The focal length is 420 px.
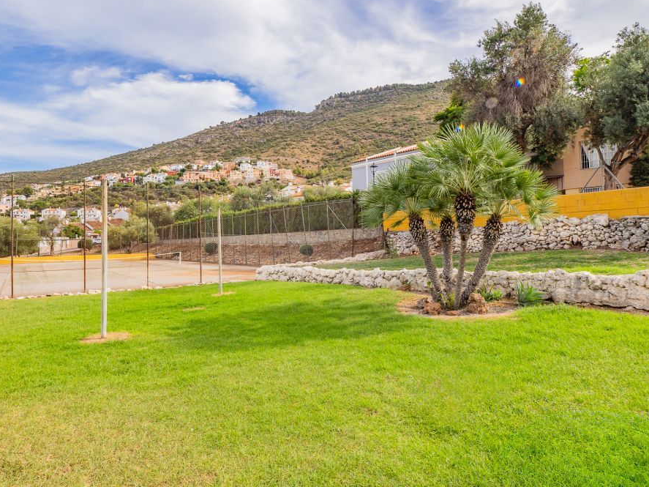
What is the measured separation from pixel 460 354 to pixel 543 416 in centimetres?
171

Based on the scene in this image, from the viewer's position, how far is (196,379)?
181 inches

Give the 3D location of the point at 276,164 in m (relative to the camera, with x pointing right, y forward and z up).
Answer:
(-6.59, 56.82, 10.45)

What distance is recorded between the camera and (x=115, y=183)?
18.5 metres

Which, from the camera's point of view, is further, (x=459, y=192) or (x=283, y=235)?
(x=283, y=235)

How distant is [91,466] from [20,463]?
21.7 inches

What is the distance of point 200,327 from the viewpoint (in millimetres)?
7332

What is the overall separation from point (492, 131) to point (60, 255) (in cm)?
3822

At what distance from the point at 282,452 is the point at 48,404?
2.63 m

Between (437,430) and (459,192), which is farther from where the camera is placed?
(459,192)

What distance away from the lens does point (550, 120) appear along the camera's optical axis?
21.4 metres

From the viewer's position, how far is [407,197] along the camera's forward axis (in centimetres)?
819

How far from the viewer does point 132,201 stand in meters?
34.9

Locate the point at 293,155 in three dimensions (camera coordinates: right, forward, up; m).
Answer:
(-4.36, 58.62, 11.95)

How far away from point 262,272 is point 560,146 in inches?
666

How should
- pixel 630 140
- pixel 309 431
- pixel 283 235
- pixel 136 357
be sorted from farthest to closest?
pixel 283 235 > pixel 630 140 > pixel 136 357 > pixel 309 431

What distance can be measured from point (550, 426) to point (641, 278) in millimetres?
4699

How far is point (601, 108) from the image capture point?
17.8 meters

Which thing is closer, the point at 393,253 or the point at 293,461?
the point at 293,461

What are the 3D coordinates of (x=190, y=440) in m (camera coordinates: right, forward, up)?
(-1.06, 3.16, -1.55)

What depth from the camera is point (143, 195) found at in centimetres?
2604

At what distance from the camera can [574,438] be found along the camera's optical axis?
120 inches

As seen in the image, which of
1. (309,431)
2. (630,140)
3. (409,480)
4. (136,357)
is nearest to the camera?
(409,480)
